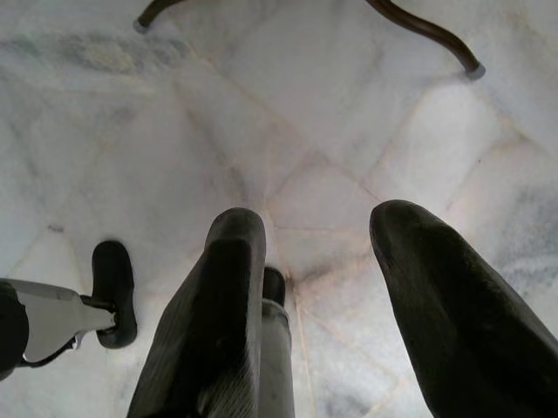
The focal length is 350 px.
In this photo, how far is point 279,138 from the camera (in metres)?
0.654

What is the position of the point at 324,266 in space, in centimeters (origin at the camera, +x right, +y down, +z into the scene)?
(8.6, 11.4, 63.6)

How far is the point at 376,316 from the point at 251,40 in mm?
562

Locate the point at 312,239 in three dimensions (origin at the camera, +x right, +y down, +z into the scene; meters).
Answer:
(0.064, 0.063, 0.640)

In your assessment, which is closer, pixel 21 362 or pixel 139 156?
pixel 21 362

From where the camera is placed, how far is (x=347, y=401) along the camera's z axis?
2.046ft

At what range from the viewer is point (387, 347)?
2.040 feet

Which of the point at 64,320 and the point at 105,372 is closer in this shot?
the point at 64,320

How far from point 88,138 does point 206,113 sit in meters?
0.237

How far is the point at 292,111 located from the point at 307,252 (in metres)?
0.264

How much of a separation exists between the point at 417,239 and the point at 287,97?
0.617 metres

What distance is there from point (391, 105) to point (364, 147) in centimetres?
9.2

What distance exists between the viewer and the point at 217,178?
0.659 m

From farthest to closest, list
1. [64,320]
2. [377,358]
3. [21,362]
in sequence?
[377,358]
[64,320]
[21,362]

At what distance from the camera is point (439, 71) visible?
2.100 ft

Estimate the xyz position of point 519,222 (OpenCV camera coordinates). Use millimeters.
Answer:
(431, 33, 619)

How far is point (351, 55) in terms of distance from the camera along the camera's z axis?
25.65 inches

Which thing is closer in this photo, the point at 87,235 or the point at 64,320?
the point at 64,320

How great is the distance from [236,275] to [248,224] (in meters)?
0.020

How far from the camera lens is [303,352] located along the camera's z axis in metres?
0.632

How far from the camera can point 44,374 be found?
66.9 cm

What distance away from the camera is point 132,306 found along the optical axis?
654 millimetres

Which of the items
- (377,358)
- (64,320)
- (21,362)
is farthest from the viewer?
(377,358)
